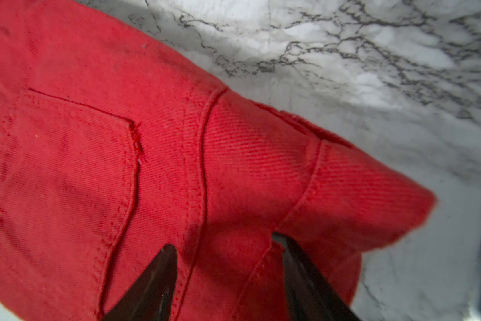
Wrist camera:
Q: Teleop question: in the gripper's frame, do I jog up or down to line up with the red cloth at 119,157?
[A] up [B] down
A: [A]
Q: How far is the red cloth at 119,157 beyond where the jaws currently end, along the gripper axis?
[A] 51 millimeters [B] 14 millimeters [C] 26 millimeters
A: [C]
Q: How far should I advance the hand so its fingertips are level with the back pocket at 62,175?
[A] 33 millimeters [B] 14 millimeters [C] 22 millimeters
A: [A]
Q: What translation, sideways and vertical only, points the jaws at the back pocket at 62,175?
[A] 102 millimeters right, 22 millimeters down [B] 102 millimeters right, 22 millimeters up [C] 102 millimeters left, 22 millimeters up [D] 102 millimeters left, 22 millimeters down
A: [C]
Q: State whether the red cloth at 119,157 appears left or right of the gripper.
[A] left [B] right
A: [A]
